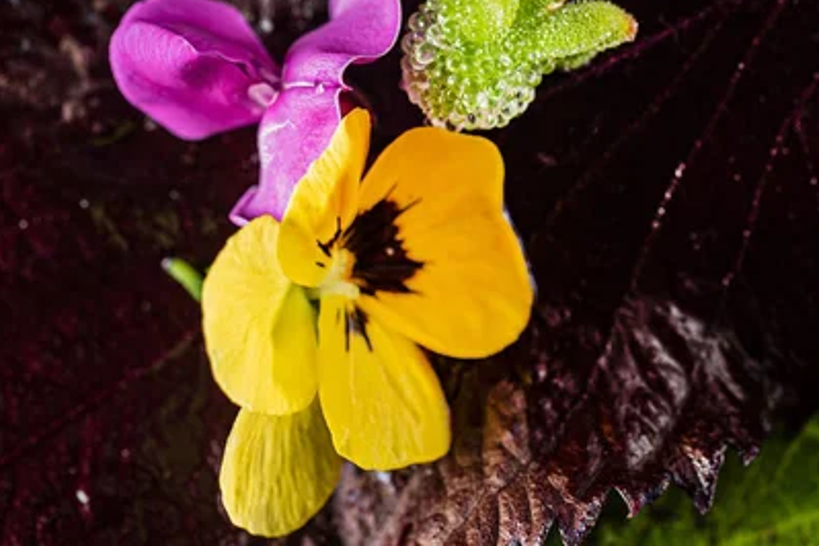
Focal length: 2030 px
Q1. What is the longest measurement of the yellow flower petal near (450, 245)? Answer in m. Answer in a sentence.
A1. Tip to tip, the yellow flower petal near (450, 245) measures about 0.018m.

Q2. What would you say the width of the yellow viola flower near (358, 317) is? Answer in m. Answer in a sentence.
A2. To fit around the yellow viola flower near (358, 317), the fingers should spread 0.022m.

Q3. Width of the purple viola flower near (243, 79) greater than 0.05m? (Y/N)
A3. N.

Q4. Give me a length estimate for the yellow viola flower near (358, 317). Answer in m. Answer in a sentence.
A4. Judging from the image, the yellow viola flower near (358, 317) is about 0.034m long.

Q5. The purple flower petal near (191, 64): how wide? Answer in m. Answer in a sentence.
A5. Edge to edge, the purple flower petal near (191, 64) spans 0.011m.

